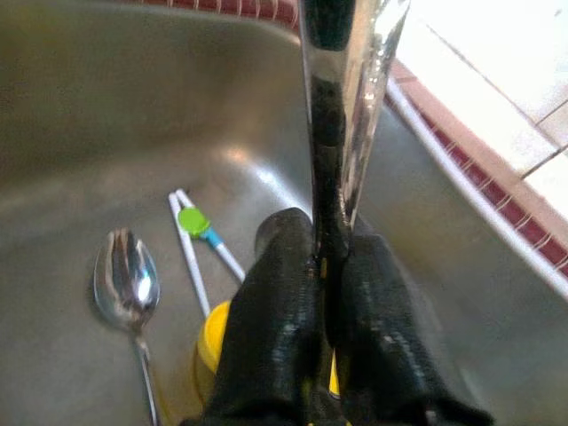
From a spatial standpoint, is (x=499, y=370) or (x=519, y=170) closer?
(x=499, y=370)

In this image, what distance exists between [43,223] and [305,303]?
24.3cm

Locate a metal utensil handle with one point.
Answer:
(343, 106)

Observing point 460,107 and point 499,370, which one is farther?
point 460,107

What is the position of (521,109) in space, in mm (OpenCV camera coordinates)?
(207, -85, 305)

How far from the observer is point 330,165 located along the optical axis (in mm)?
65

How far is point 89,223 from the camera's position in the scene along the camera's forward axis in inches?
10.15

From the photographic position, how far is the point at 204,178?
0.33m

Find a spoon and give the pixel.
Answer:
(127, 289)

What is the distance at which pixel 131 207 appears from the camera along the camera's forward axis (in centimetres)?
28.3

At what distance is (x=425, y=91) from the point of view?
0.33 meters

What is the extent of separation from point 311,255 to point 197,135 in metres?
0.27

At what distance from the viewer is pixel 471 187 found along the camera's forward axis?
10.17 inches

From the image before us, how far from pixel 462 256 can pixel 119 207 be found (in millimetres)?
269

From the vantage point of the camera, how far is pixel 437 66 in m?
0.33

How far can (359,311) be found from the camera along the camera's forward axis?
0.06m

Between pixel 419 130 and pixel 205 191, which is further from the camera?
pixel 205 191

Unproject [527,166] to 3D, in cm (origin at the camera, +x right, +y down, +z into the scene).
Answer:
(21.9, -3.7, 31.4)

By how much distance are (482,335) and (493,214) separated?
0.10 meters
